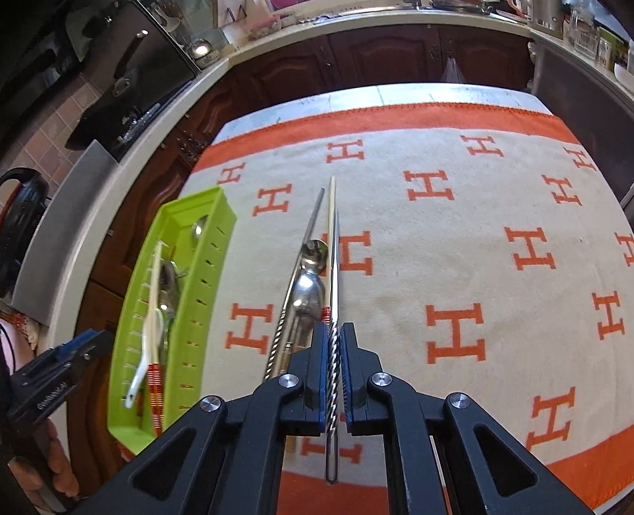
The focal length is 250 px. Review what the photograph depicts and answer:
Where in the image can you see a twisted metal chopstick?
[335, 275]

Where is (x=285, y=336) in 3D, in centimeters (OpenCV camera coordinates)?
(-2.6, 6.4, 20.0)

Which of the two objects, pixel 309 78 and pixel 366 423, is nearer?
pixel 366 423

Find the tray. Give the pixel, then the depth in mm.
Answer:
(215, 250), 254 mm

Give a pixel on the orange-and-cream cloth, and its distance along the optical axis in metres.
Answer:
(484, 234), 0.191 metres

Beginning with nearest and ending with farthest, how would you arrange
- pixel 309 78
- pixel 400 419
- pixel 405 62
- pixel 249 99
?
pixel 400 419 → pixel 405 62 → pixel 309 78 → pixel 249 99

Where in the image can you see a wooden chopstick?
(331, 202)

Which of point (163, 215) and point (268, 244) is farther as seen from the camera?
point (163, 215)

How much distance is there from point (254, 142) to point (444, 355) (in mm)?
398

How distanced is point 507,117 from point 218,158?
0.481 meters

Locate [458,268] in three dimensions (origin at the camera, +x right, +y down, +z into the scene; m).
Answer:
(0.116, 0.008, 0.185)

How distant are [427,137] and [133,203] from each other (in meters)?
0.525

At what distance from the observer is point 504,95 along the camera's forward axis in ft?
0.961

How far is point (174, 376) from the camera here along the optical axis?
173 mm

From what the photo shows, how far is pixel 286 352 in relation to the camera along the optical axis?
0.191 metres

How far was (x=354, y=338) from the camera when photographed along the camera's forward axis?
10.5 centimetres

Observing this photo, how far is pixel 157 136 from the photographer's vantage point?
429 millimetres

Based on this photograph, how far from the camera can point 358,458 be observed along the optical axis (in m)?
0.138

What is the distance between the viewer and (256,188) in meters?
0.315

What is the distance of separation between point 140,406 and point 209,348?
13.6cm

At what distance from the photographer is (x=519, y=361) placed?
132 mm
